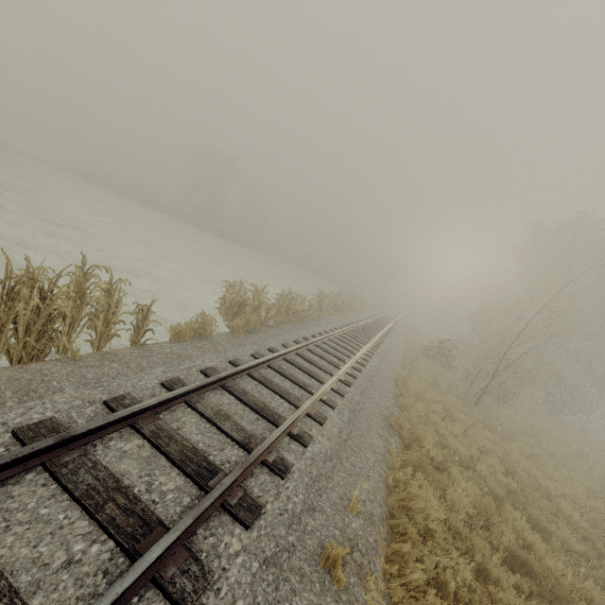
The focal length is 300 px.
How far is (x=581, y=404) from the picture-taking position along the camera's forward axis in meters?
23.2

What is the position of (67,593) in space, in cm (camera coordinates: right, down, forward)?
(-174, 215, 224)

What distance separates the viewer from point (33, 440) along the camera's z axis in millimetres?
3129

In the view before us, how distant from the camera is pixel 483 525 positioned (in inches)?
259

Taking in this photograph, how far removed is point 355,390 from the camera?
8.95 metres

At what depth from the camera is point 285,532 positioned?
359 cm

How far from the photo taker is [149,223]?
28.0m

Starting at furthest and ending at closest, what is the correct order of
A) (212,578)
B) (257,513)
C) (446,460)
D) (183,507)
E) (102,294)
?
(446,460), (102,294), (257,513), (183,507), (212,578)

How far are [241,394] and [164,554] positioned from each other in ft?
10.2

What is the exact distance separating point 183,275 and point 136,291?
17.3ft

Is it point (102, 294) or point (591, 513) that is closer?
point (102, 294)

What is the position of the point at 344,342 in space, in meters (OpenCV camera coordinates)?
(1.95, 1.86, 14.03)

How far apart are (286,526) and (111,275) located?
6152 millimetres

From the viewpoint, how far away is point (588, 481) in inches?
450

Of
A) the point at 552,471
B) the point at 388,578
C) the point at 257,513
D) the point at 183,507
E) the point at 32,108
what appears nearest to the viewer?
the point at 183,507

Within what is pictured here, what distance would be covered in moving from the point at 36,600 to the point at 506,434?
1526 cm

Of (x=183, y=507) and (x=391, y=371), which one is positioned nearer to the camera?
(x=183, y=507)

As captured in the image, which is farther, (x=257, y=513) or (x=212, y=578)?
(x=257, y=513)

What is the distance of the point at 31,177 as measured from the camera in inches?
860
